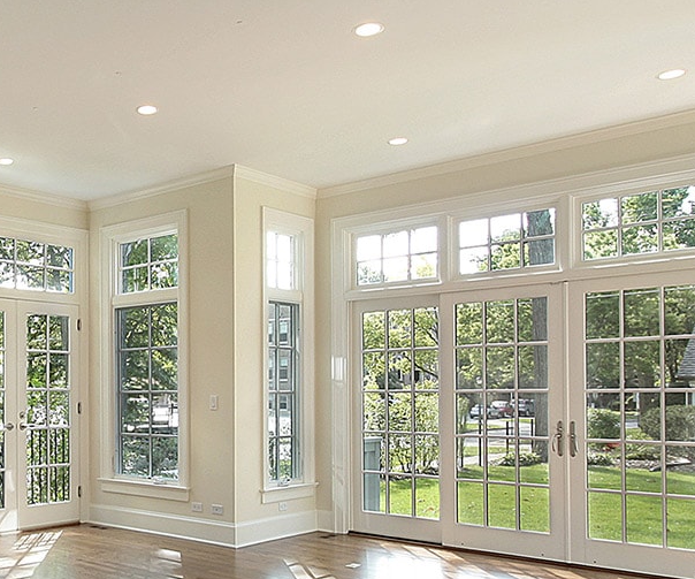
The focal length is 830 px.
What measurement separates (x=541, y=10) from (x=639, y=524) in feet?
11.4

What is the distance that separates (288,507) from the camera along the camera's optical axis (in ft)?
23.1

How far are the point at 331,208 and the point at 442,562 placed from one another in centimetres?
324

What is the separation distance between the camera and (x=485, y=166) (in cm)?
658

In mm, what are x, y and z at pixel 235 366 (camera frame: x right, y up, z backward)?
(-912, -631, -6768)

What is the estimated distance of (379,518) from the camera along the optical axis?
6992 millimetres

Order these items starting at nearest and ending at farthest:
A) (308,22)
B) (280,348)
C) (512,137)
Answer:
(308,22)
(512,137)
(280,348)

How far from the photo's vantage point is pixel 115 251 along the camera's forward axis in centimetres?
798

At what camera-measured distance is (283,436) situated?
23.6 feet

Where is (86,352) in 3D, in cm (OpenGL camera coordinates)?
(-249, -61, -799)

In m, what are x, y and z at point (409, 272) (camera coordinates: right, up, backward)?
(0.52, 0.14, -7.01)

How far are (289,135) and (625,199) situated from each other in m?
2.44

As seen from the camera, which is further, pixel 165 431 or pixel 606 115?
pixel 165 431

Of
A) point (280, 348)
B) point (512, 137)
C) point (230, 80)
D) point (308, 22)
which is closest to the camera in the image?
point (308, 22)

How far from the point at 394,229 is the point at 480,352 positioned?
4.47ft

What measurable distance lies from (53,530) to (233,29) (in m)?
5.12

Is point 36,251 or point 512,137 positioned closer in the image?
point 512,137

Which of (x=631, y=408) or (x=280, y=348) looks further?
(x=280, y=348)

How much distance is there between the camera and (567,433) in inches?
232

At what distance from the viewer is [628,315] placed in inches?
225

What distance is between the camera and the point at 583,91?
203 inches

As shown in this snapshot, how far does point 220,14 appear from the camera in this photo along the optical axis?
4.09m

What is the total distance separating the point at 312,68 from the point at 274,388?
3.20 metres
